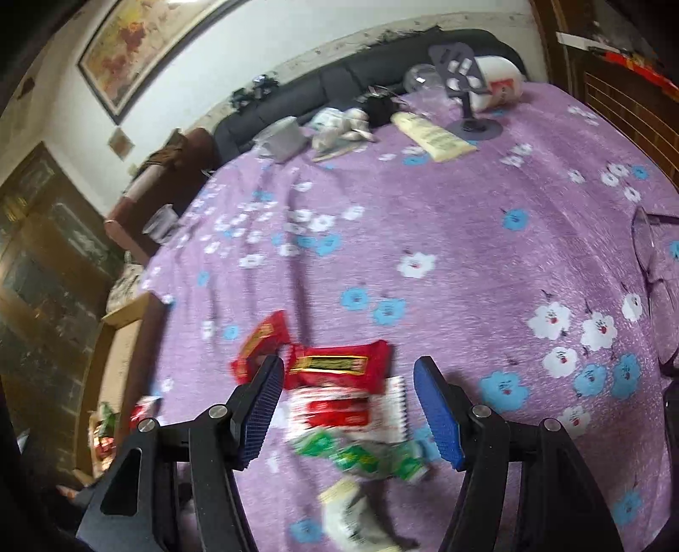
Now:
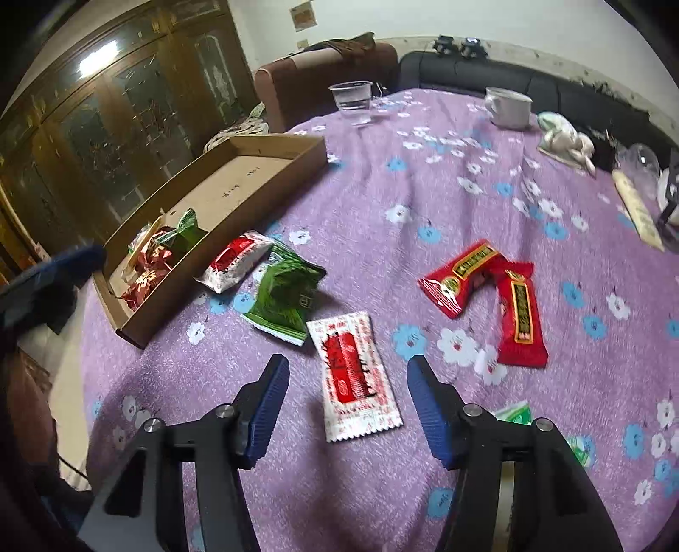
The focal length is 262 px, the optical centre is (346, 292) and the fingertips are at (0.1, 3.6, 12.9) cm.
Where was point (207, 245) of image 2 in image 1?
[123, 422]
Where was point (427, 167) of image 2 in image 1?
[222, 264]
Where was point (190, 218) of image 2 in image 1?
[106, 410]
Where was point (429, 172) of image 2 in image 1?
[224, 268]
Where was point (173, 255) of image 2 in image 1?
[115, 438]
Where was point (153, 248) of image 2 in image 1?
[100, 440]
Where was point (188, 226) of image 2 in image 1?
[108, 416]
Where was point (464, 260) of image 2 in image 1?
[243, 348]
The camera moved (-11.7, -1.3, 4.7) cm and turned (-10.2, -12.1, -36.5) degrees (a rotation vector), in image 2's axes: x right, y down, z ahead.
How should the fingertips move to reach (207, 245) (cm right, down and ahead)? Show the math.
In image 1: (123, 422)
Lens distortion: too large to triangulate
Estimated depth ≈ 19.7 cm
Right of the camera ≈ -11.8 cm
Down from the camera ≈ -4.0 cm
Offset = (right, down, depth) - fingertips = (-11.8, -4.0, 19.7) - (0.1, 3.6, 12.9) = (-11.9, -7.6, 6.8) cm
Between the fingers? no
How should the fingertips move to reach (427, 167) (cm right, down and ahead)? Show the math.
In image 1: (222, 264)
Lens distortion: too large to triangulate
Estimated depth ≈ 25.6 cm
Right of the camera ≈ 8.9 cm
Down from the camera ≈ -13.8 cm
Offset = (right, down, depth) - fingertips = (8.9, -13.8, 25.6) - (0.1, 3.6, 12.9) = (8.8, -17.4, 12.7) cm
Between the fingers? no
